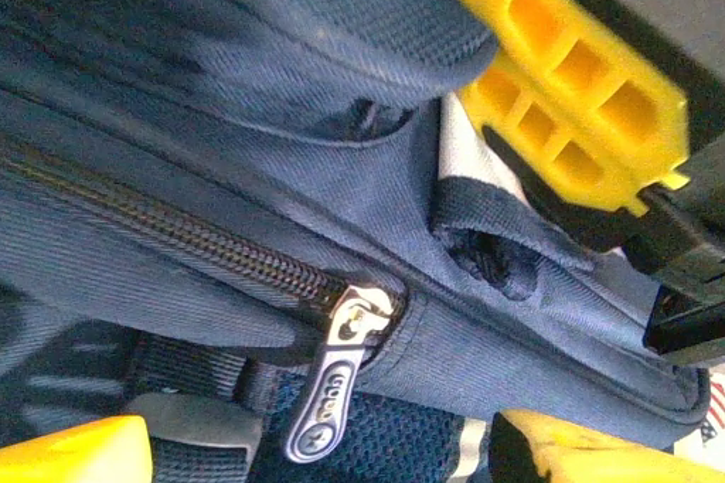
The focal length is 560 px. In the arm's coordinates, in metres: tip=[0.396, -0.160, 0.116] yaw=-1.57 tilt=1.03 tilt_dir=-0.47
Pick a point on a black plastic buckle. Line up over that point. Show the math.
Black plastic buckle: at (186, 418)
Spot straight below the gripper: (229, 449)
Error right in the image ≈ -0.010 m
Error up in the image ≈ 0.006 m
Image right, in the arm's axes = (cos(yaw), sin(yaw)) = (cos(-1.57), sin(-1.57)) = (0.001, -1.000)
Image up, in the arm's axes = (-sin(yaw), cos(yaw)) = (1.000, 0.001)
Move = error right × image right + error up × image up = -0.010 × (0.001, -1.000) + 0.006 × (1.000, 0.001) = (0.006, 0.010) m
Goal = tip + move = (0.396, -0.160) + (0.006, 0.010) = (0.402, -0.150) m
Distance to move = √(0.006² + 0.010²) = 0.012 m
Lined up before the move (within 0.02 m)? 0.012 < 0.02, so yes
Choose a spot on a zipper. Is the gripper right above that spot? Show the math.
Zipper: at (356, 315)
Spot straight below the gripper: (229, 449)
Error right in the image ≈ 0.011 m
Error up in the image ≈ 0.025 m
Image right, in the arm's axes = (cos(yaw), sin(yaw)) = (cos(-1.57), sin(-1.57)) = (0.001, -1.000)
Image up, in the arm's axes = (-sin(yaw), cos(yaw)) = (1.000, 0.001)
Move = error right × image right + error up × image up = 0.011 × (0.001, -1.000) + 0.025 × (1.000, 0.001) = (0.025, -0.011) m
Goal = tip + move = (0.396, -0.160) + (0.025, -0.011) = (0.421, -0.171) m
Distance to move = √(0.025² + (-0.011)²) = 0.027 m
Lined up (within 0.02 m)? 0.027 ≥ 0.02, so no
